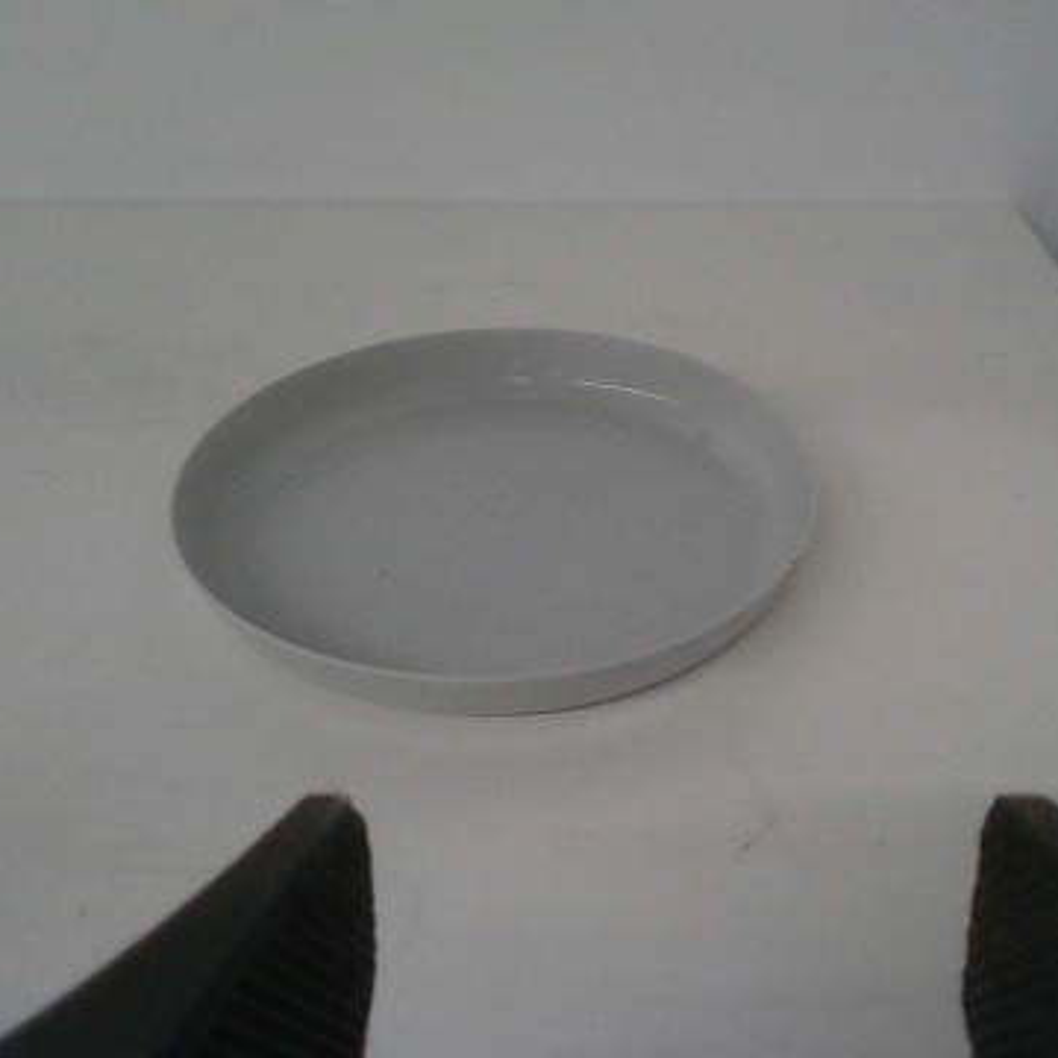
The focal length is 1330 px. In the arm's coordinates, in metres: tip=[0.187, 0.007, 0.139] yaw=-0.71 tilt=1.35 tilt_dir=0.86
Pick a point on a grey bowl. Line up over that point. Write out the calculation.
Grey bowl: pixel (498, 512)
Spot straight below the gripper: below the image
Gap right in the image ≈ -0.041 m
Gap up in the image ≈ 0.264 m
Image right, in the arm's axes = (cos(yaw), sin(yaw)) = (cos(-0.71), sin(-0.71)) = (0.758, -0.652)
Image up, in the arm's axes = (-sin(yaw), cos(yaw)) = (0.652, 0.758)
Move = gap right · image right + gap up · image up = -0.041 · (0.758, -0.652) + 0.264 · (0.652, 0.758) = (0.141, 0.227) m
New position = tip + move = (0.187, 0.007) + (0.141, 0.227) = (0.328, 0.234) m
Distance to move = √(0.141² + 0.227²) = 0.267 m
Already lined up (within 0.02 m)? 0.267 ≥ 0.02, so no
